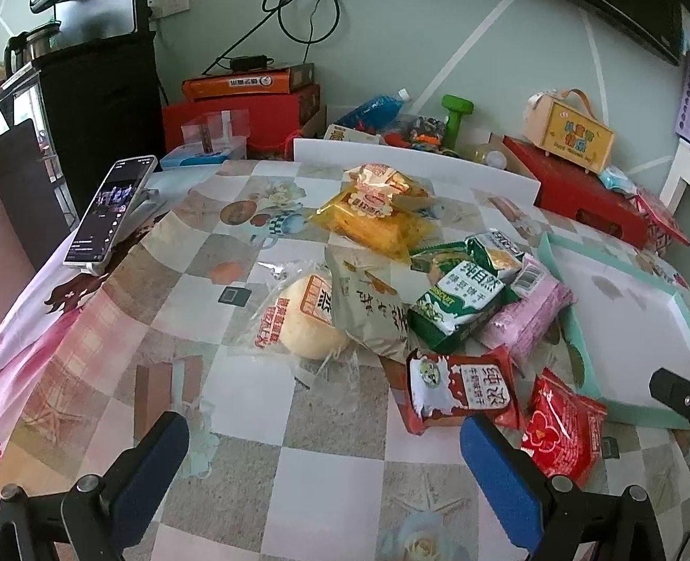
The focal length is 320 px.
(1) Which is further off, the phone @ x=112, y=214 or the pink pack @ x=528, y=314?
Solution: phone
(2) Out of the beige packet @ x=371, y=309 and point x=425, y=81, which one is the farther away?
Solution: point x=425, y=81
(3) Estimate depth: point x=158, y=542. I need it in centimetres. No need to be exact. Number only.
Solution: 11
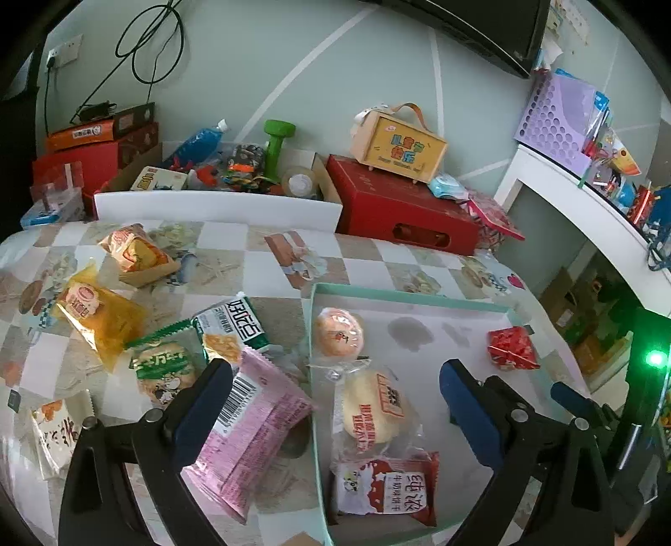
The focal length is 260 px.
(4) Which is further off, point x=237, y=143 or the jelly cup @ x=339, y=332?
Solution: point x=237, y=143
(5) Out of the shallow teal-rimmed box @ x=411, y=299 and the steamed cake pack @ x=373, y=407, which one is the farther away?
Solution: shallow teal-rimmed box
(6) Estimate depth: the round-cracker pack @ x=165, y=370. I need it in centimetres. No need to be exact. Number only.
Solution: 15
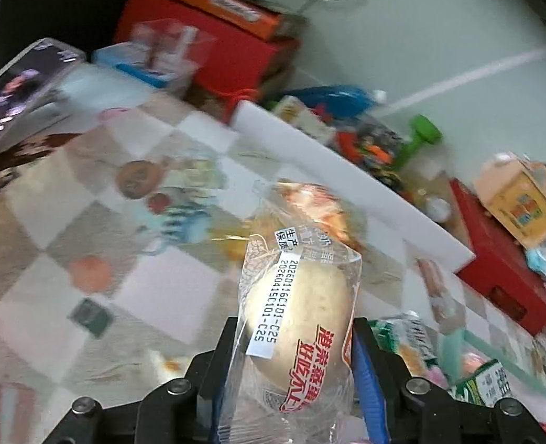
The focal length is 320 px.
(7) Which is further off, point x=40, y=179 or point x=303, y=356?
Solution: point x=40, y=179
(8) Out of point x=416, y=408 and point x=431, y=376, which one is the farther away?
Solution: point x=431, y=376
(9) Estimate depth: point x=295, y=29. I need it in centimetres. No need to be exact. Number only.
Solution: 55
